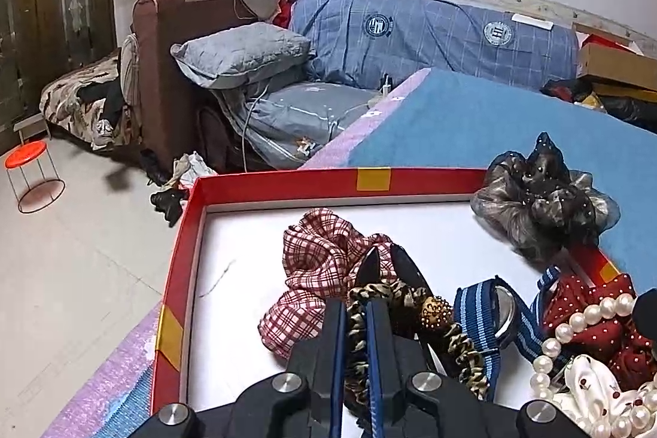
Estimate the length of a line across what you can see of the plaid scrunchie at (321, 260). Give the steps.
Actual size ~ 6.9 cm
Edge pixels: (258, 327), (353, 226)
Apparent size = sqrt((353 - 258)**2 + (327 - 226)**2) = 139 px
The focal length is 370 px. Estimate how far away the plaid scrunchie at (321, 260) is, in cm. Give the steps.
Distance from the camera = focal length * actual size / apparent size = 370 * 6.9 / 139 = 18.4 cm
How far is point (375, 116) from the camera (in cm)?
43.4
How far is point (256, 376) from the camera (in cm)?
15.5
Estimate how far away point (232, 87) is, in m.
1.382
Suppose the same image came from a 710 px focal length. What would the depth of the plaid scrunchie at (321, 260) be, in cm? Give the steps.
Distance from the camera = focal length * actual size / apparent size = 710 * 6.9 / 139 = 35.2 cm
